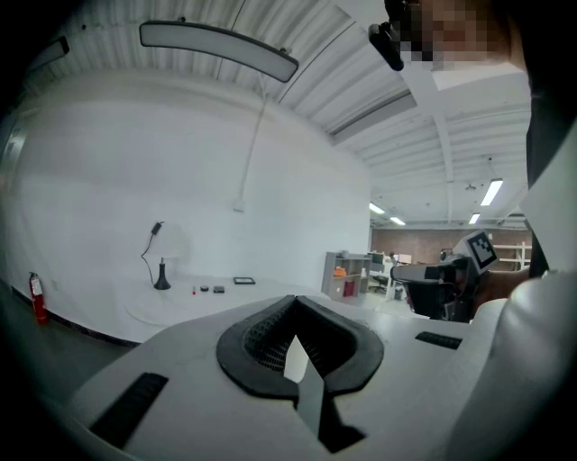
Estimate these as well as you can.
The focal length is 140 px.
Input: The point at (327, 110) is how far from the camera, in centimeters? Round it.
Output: 121 cm
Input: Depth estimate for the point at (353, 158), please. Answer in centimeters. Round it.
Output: 187 cm
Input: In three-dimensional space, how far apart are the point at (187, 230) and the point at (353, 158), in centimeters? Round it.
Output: 230 cm
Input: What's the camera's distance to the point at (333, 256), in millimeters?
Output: 1504 mm
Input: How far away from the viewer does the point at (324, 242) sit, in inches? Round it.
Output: 60 in
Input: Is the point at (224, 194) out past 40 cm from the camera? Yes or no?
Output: Yes
